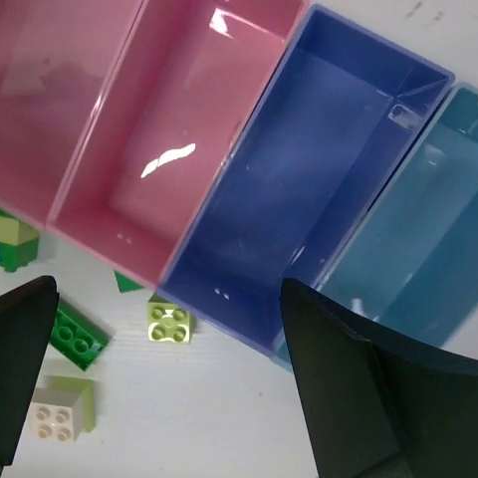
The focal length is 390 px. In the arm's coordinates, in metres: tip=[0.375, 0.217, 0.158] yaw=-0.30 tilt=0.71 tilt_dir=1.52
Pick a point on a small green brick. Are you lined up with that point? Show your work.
Small green brick: pixel (77, 338)
Where the gripper would land if it went straight down: (215, 228)
Gap right in the picture ≈ -0.110 m
Gap up in the picture ≈ -0.093 m
Picture right, in the arm's axes = (cos(yaw), sin(yaw)) = (cos(-0.30), sin(-0.30)) = (0.955, -0.296)
Picture up, in the arm's axes = (-sin(yaw), cos(yaw)) = (0.296, 0.955)
Move = gap right × picture right + gap up × picture up = -0.110 × (0.955, -0.296) + (-0.093) × (0.296, 0.955) = (-0.133, -0.056) m
Goal = tip + move = (0.375, 0.217) + (-0.133, -0.056) = (0.242, 0.161) m
Length of the move = √((-0.133)² + (-0.056)²) = 0.144 m
Lined up (within 0.02 m)? 0.144 ≥ 0.02, so no
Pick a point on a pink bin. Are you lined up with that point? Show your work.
Pink bin: pixel (194, 69)
Where the gripper would land if it went straight down: (215, 228)
Gap right in the picture ≈ -0.016 m
Gap up in the picture ≈ 0.108 m
Picture right, in the arm's axes = (cos(yaw), sin(yaw)) = (cos(-0.30), sin(-0.30)) = (0.955, -0.296)
Picture up, in the arm's axes = (-sin(yaw), cos(yaw)) = (0.296, 0.955)
Move = gap right × picture right + gap up × picture up = -0.016 × (0.955, -0.296) + 0.108 × (0.296, 0.955) = (0.017, 0.108) m
Goal = tip + move = (0.375, 0.217) + (0.017, 0.108) = (0.392, 0.325) m
Length of the move = √(0.017² + 0.108²) = 0.109 m
Lined up (within 0.02 m)? 0.109 ≥ 0.02, so no
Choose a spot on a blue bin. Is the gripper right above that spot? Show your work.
Blue bin: pixel (349, 99)
Where the gripper would land if it went straight down: (215, 228)
Gap right in the picture ≈ 0.084 m
Gap up in the picture ≈ 0.087 m
Picture right, in the arm's axes = (cos(yaw), sin(yaw)) = (cos(-0.30), sin(-0.30)) = (0.955, -0.296)
Picture up, in the arm's axes = (-sin(yaw), cos(yaw)) = (0.296, 0.955)
Move = gap right × picture right + gap up × picture up = 0.084 × (0.955, -0.296) + 0.087 × (0.296, 0.955) = (0.106, 0.058) m
Goal = tip + move = (0.375, 0.217) + (0.106, 0.058) = (0.481, 0.275) m
Length of the move = √(0.106² + 0.058²) = 0.121 m
Lined up (within 0.02 m)? 0.121 ≥ 0.02, so no
